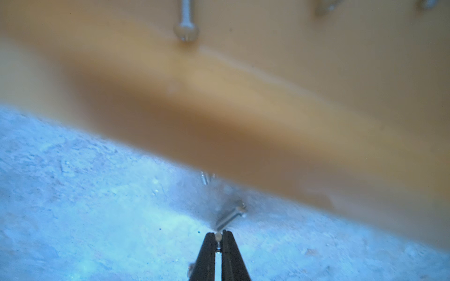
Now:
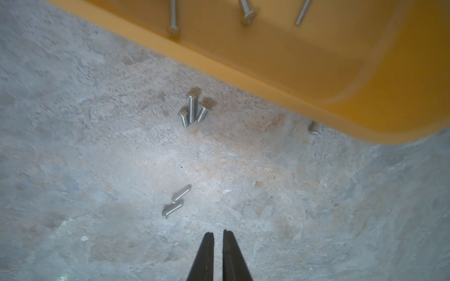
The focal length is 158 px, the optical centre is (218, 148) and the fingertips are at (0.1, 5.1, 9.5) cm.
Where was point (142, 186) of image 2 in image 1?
[143, 254]
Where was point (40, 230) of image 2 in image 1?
out of view
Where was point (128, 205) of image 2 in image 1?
[126, 274]
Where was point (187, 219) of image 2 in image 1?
out of view
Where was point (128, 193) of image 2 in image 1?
[125, 262]
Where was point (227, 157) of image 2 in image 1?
[267, 220]
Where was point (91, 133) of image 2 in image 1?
[66, 191]
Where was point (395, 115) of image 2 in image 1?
out of view
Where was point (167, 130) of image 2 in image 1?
[178, 185]
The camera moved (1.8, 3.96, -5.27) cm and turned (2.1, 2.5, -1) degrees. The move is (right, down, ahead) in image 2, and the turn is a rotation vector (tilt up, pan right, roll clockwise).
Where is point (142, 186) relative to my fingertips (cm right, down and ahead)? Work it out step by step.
Match in image 1: (143, 254)
Lens distortion: small
Without the rotation = (143, 254) rotated by (-2.1, -2.5, 1) degrees = (130, 264)
Disparity in y = 264 − 186 = 78 px
Pixels from centre = 264 − 148 = 116 px
Depth = (focal length × move down − pixels from centre × move ahead) ÷ disparity = (158 × 3.96 − 116 × (-5.27)) ÷ 78 = (625.68 − (-611.32)) ÷ 78 = 1237 ÷ 78 = 15.9 cm
Right of the camera ≈ -7.7 cm
Down from the camera ≈ 3.6 cm
From the fingertips = (right, down, depth) − fingertips = (-7.7, 3.6, 15.9) − (0.1, 5.1, 9.5) = (-7.8, -1.5, 6.4) cm
Would closing now pinch that exact spot? no
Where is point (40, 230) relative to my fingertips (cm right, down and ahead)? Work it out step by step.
Match in image 1: out of view, so can't triangulate
Depth ≈ 17.7 cm
Right of the camera ≈ -20.0 cm
Down from the camera ≈ 8.5 cm
From the fingertips = (right, down, depth) − fingertips = (-20.0, 8.5, 17.7) − (0.1, 5.1, 9.5) = (-20.1, 3.4, 8.2) cm
Would closing now pinch that exact spot? no
